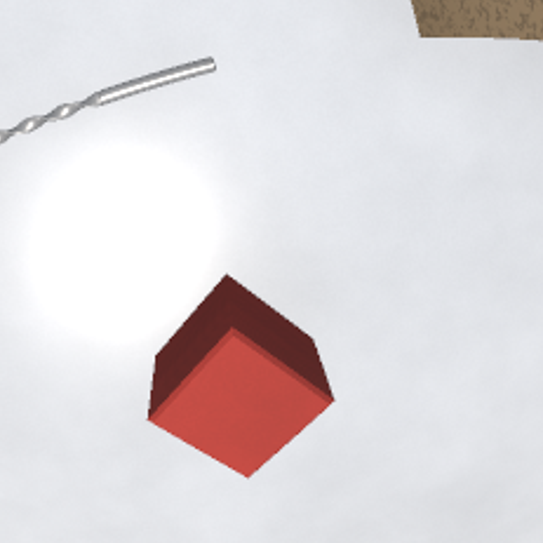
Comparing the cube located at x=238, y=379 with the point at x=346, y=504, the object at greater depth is the point at x=346, y=504.
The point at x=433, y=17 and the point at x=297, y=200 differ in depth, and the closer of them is the point at x=433, y=17.
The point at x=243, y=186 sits 14.8 cm from the camera.
